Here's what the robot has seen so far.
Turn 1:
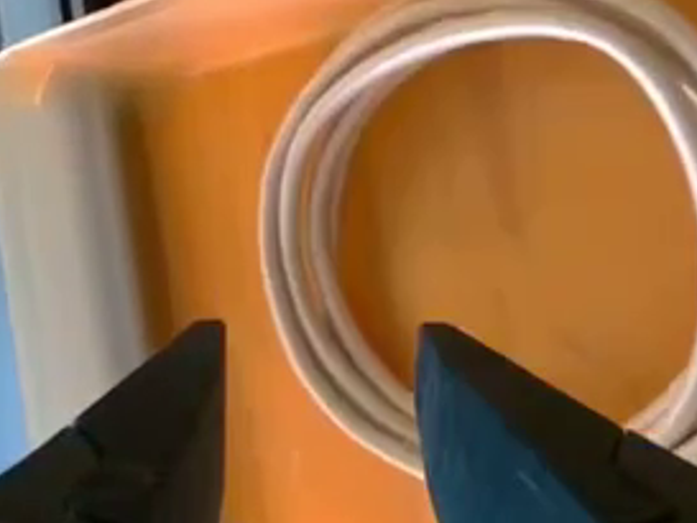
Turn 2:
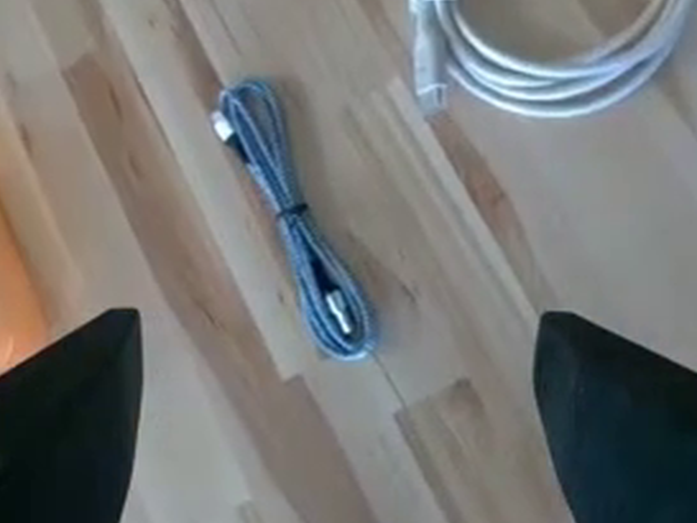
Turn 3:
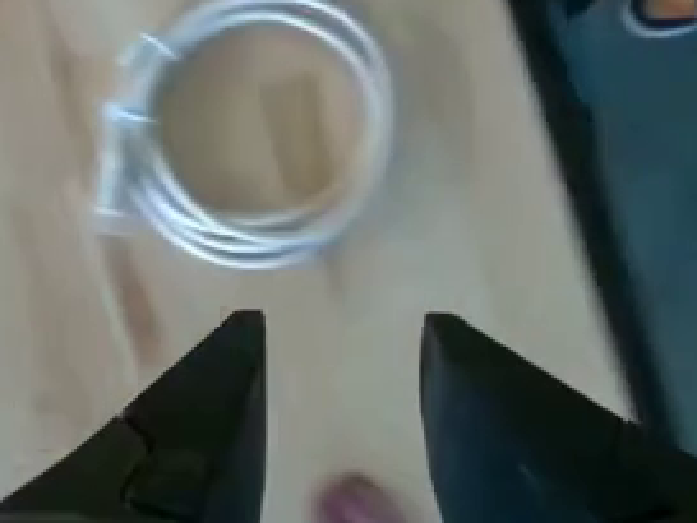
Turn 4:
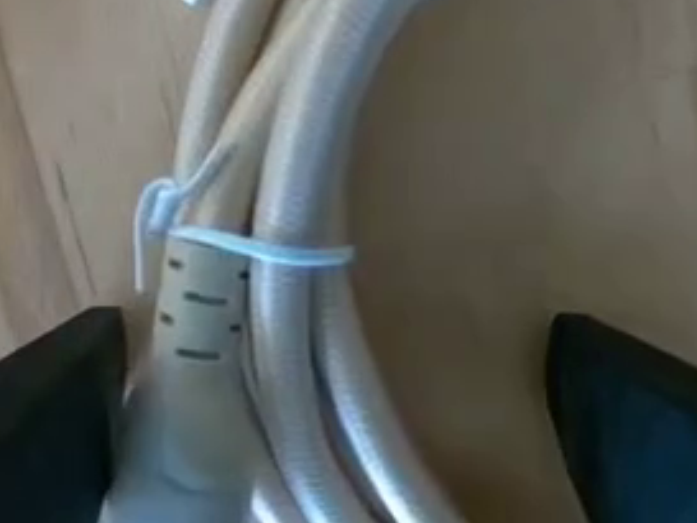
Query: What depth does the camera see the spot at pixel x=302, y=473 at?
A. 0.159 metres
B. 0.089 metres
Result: B
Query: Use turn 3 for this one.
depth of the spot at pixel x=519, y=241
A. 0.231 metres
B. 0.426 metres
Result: B
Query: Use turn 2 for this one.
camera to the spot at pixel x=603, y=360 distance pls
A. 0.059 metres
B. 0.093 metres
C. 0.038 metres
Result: B
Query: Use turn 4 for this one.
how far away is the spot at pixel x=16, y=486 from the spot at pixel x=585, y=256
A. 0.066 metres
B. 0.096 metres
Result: A
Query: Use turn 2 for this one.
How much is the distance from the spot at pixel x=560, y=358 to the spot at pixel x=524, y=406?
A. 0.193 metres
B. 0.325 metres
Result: B
